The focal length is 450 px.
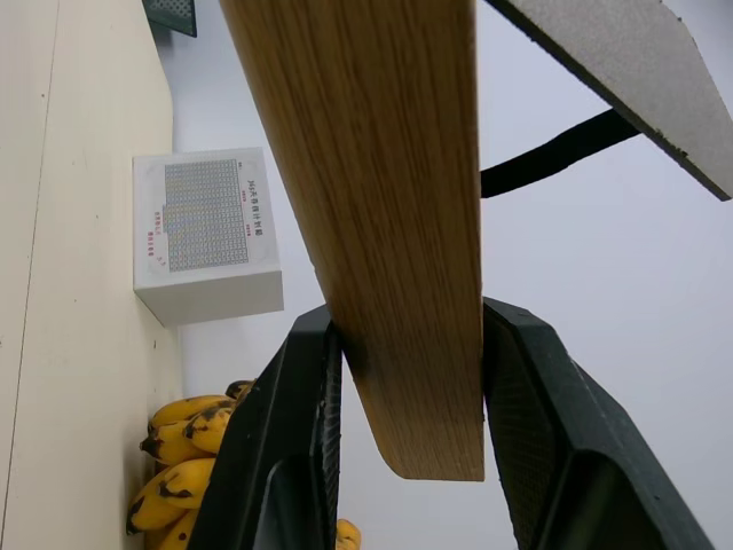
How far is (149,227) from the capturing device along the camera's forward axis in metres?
0.441

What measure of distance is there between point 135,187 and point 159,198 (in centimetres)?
2.6

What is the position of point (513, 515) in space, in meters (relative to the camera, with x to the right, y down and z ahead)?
(0.025, 0.039, 0.072)

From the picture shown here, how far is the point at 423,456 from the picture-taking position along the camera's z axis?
10.9 cm

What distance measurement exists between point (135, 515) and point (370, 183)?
37.1 cm

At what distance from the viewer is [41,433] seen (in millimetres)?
232

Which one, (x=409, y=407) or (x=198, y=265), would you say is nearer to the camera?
(x=409, y=407)

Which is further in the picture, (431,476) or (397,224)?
(431,476)

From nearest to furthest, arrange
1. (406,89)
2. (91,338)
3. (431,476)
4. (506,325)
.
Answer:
(406,89)
(506,325)
(431,476)
(91,338)

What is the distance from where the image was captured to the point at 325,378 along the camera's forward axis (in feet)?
0.230

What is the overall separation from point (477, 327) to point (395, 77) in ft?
0.139

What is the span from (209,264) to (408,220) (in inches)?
15.63

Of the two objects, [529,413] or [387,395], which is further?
[387,395]

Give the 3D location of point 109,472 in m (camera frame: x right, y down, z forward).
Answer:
(-0.182, 0.143, 0.321)

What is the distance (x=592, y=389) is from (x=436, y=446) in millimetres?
49

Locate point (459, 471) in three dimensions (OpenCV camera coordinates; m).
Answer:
(0.024, 0.049, 0.112)

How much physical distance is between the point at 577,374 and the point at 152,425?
42.5 centimetres

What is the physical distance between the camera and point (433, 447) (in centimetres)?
10.5

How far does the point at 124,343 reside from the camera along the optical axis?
386 millimetres

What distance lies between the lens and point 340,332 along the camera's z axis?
0.082 m

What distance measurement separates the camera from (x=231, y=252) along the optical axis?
17.37 inches

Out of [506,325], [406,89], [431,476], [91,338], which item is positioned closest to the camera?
[406,89]

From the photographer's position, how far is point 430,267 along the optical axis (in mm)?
70
